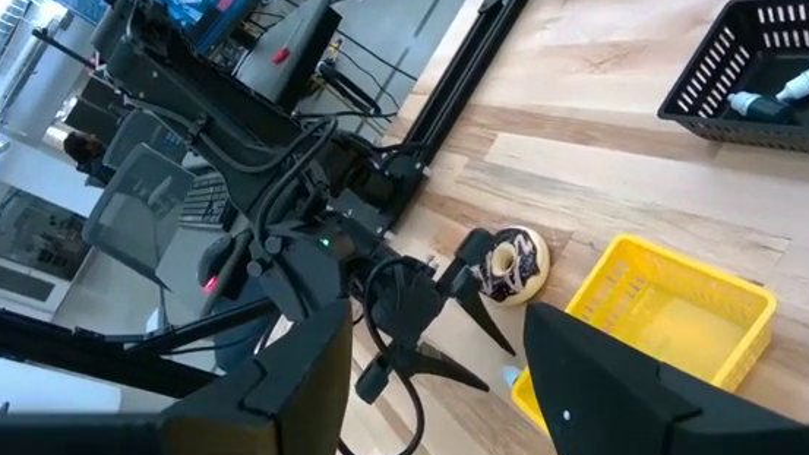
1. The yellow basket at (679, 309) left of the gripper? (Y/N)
N
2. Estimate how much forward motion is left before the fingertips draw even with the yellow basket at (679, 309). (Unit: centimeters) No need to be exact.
22 cm forward.
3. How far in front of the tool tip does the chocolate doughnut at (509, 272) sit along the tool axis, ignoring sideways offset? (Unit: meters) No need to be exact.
That'd be 0.33 m.
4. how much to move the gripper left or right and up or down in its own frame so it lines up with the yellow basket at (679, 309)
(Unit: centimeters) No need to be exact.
To line the gripper up with the yellow basket at (679, 309) in its own frame, it should move 20 cm right and 12 cm down.
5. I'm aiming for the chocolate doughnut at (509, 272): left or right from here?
Confirmed: right.
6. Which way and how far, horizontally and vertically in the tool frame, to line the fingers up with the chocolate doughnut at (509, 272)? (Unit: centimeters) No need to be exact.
The gripper should go 10 cm right and 14 cm down.
